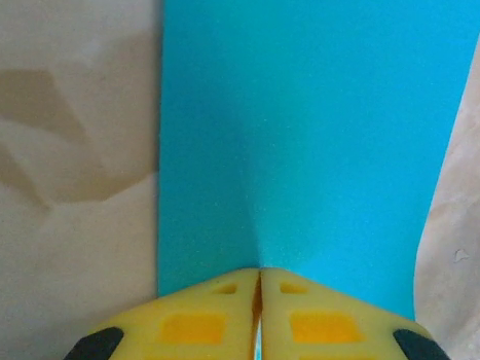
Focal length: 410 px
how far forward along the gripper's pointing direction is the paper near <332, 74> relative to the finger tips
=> ~1.2 cm.
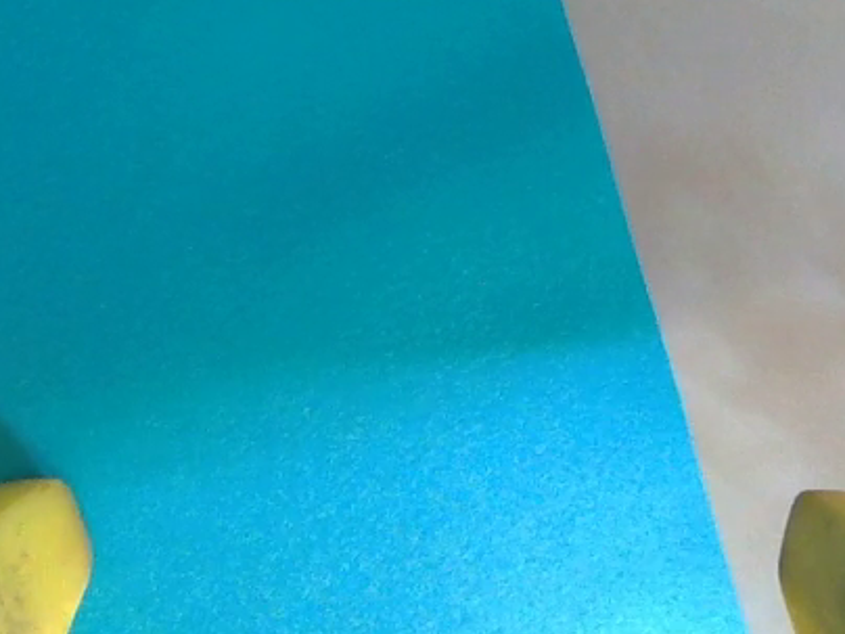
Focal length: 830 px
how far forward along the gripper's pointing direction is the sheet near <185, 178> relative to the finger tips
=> ~1.1 cm.
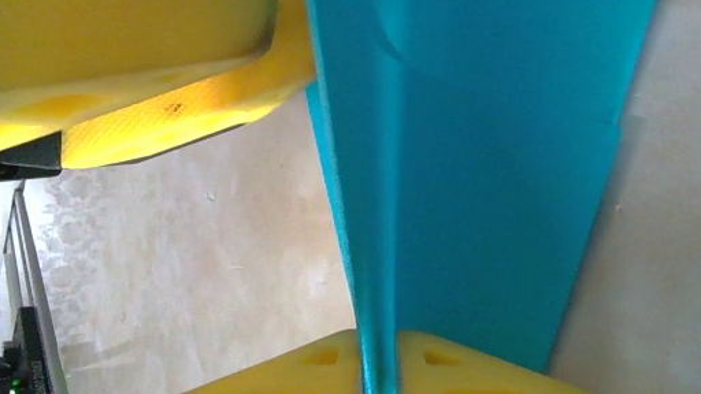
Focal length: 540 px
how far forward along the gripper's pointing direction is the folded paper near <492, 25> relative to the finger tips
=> ~1.9 cm.
